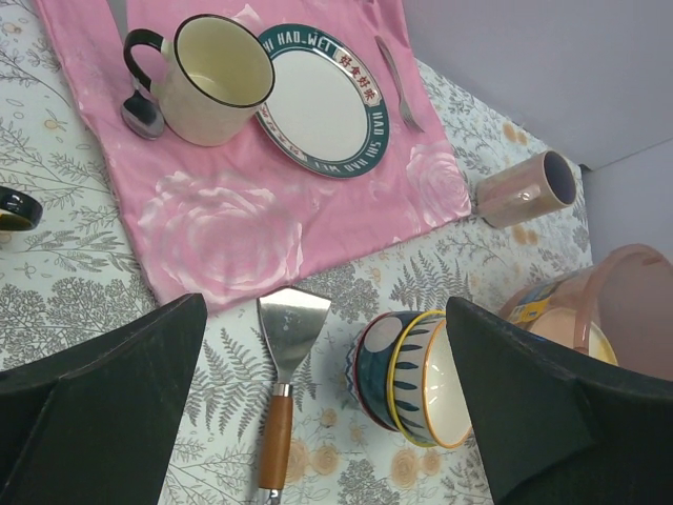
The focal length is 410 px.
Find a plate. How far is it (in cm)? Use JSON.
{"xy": [323, 115], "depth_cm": 50.4}
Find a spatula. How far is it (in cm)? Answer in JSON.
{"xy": [292, 315], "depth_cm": 42.2}
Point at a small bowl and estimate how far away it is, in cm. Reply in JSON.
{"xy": [426, 399], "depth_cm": 32.5}
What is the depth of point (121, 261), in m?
0.35
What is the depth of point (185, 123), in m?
0.38
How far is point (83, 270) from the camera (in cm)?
33.2
